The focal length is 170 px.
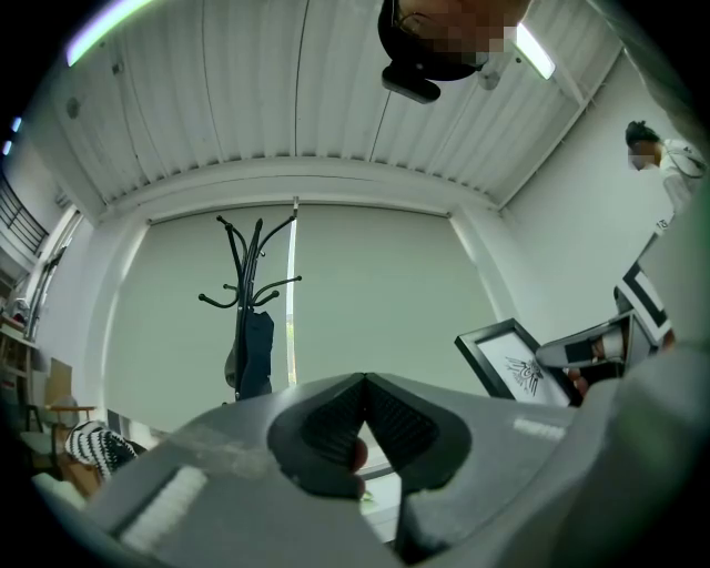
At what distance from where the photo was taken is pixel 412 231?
59.64 inches

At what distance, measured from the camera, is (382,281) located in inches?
46.84

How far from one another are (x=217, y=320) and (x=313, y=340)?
2.036 ft

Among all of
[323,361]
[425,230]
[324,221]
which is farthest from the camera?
[425,230]

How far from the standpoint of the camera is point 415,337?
1.046 meters

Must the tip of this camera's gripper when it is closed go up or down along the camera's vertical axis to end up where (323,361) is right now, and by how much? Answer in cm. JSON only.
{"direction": "down", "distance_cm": 35.7}

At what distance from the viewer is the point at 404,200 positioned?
1.582 m

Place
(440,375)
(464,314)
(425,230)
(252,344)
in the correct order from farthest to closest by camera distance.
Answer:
(425,230) → (464,314) → (440,375) → (252,344)

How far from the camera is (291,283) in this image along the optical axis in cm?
105.2

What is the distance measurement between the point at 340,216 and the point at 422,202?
927 millimetres

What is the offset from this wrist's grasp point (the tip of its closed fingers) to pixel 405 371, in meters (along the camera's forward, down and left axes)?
(0.825, 0.452, -0.276)

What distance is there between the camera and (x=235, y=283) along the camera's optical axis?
971 millimetres

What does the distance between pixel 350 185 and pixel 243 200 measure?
995mm

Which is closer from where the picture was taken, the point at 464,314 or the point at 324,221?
the point at 464,314

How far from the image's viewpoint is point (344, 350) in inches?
36.65

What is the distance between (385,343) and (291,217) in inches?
33.41

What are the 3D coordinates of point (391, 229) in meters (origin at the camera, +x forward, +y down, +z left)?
(1.464, -0.542, -0.296)

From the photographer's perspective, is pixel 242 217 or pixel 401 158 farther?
pixel 401 158

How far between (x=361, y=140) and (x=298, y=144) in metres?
0.565

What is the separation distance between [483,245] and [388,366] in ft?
4.801

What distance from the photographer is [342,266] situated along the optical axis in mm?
1180

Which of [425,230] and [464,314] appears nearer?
[464,314]

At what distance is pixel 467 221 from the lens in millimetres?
1562

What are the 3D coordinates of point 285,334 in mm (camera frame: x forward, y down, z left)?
(904, 270, 424)

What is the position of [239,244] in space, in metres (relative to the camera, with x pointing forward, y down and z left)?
(1.103, -0.336, 0.920)

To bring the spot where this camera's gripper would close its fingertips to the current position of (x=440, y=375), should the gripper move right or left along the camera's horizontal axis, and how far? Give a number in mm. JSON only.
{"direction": "right", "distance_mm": 531}

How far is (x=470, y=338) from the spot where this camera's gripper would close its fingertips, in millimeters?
146
